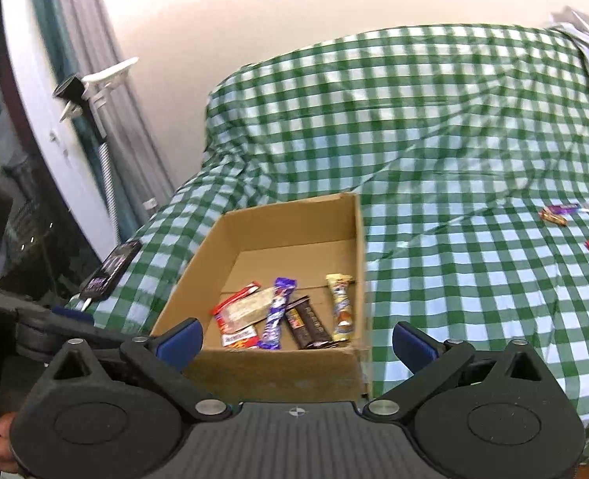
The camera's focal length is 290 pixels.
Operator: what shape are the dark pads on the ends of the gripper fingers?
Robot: rounded, roughly oval
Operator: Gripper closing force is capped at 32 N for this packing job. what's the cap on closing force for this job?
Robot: The closing force is capped at 32 N.
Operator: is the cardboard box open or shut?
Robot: open at the top
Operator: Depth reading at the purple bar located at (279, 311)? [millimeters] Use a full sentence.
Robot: As far as I can tell, the purple bar located at (279, 311) is 423 millimeters from the camera.
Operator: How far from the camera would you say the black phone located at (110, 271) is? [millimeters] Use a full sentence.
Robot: The distance from the camera to the black phone located at (110, 271) comes out to 443 millimeters.
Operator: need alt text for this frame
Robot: A gripper faces a cardboard box of wrapped snack bars on a green and white checked cloth.
